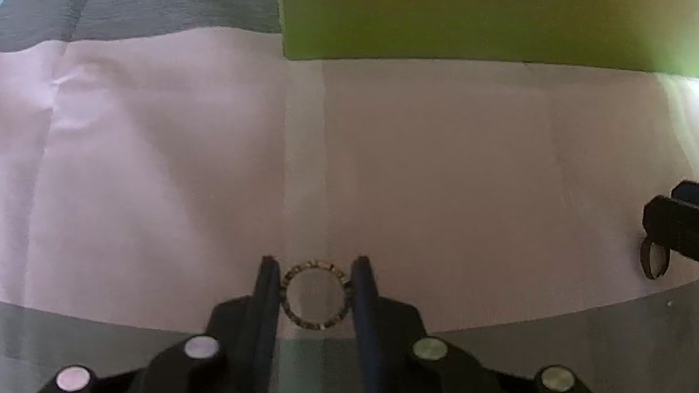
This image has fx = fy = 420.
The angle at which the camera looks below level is 70 deg.
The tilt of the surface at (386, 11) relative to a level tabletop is 90 deg.
